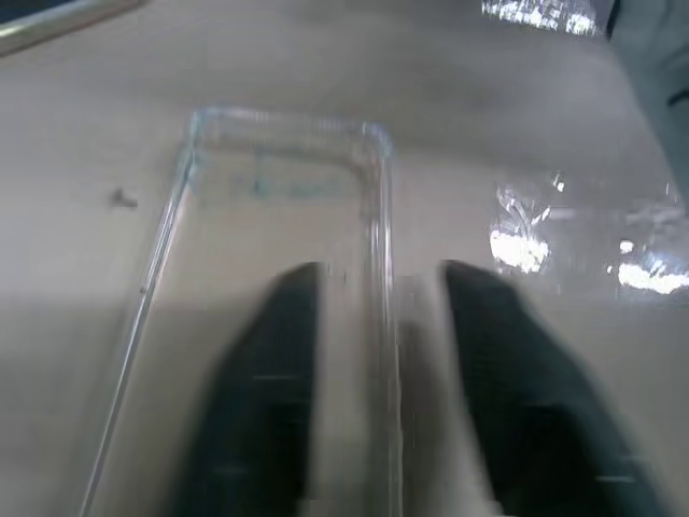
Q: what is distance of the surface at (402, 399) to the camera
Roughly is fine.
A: 94 mm.
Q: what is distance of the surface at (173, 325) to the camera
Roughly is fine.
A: 95 mm.
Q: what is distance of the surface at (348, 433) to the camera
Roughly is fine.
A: 88 mm.
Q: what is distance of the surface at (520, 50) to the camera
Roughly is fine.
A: 180 mm.
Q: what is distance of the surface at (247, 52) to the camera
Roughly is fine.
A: 154 mm.
